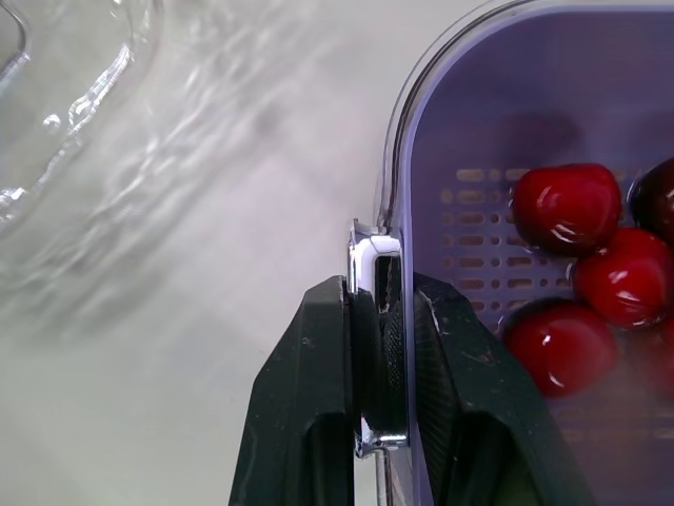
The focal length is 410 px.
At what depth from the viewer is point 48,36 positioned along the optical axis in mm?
165

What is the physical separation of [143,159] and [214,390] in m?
0.098

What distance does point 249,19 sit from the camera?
16.6 centimetres

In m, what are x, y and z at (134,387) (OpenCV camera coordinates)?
(-0.083, 0.054, 0.168)

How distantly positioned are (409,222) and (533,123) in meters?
0.075

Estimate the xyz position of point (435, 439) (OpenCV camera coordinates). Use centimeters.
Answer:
(1.6, 3.0, 6.7)

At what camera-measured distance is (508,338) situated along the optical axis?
0.141 meters

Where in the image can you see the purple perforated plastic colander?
[496,158]

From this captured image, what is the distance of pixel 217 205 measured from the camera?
16.7cm

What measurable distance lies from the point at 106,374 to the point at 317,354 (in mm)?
140

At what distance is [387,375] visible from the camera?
0.080 metres

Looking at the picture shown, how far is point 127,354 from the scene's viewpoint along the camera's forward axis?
0.168 meters

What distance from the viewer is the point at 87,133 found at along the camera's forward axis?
0.546ft

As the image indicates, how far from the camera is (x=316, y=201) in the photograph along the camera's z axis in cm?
16.6

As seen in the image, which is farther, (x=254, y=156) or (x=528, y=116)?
(x=254, y=156)

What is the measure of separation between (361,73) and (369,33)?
0.65 inches

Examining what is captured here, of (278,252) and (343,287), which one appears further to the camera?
(278,252)

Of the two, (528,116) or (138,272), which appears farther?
(138,272)
